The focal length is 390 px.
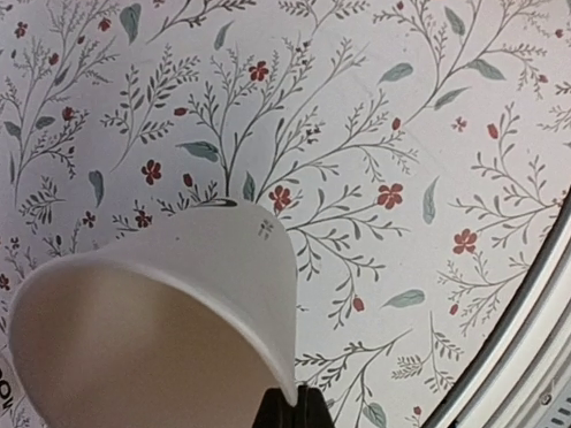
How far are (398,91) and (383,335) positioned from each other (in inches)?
6.70

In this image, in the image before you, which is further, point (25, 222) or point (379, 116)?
point (25, 222)

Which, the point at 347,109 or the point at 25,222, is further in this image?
the point at 25,222

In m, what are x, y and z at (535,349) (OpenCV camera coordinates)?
(0.195, 0.107, 0.252)

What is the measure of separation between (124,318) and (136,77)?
20.0 centimetres

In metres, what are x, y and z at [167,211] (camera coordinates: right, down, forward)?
(-0.085, -0.002, 0.275)

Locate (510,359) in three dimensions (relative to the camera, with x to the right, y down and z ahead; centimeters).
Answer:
(17.3, 11.4, 25.6)

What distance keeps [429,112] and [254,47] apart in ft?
0.420

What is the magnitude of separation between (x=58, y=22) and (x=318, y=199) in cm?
26.8

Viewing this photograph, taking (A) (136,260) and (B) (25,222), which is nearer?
(A) (136,260)

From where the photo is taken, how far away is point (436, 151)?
249mm

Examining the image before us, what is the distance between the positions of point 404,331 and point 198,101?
219 mm

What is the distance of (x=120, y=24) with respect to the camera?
0.265 metres

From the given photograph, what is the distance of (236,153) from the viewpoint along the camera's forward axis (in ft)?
0.869

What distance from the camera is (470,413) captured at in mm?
263

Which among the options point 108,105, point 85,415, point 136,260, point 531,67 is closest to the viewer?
point 136,260

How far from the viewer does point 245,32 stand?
0.837ft

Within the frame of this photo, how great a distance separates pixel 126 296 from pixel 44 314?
41 mm

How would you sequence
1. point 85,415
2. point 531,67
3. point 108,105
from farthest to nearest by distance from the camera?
1. point 108,105
2. point 531,67
3. point 85,415

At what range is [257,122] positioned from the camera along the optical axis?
0.856ft

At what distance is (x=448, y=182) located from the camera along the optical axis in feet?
0.819

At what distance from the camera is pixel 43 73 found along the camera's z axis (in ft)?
0.910

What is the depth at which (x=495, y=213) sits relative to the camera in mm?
248
